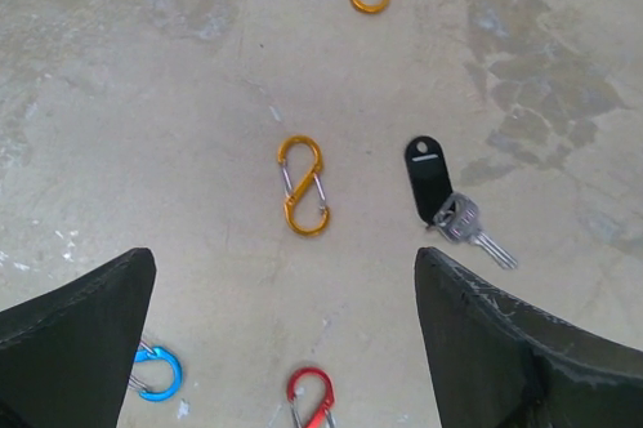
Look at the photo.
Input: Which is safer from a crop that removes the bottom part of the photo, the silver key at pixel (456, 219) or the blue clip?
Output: the silver key
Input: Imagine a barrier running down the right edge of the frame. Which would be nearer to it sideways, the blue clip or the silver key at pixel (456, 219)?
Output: the silver key
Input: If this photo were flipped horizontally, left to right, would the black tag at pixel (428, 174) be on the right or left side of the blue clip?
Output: left
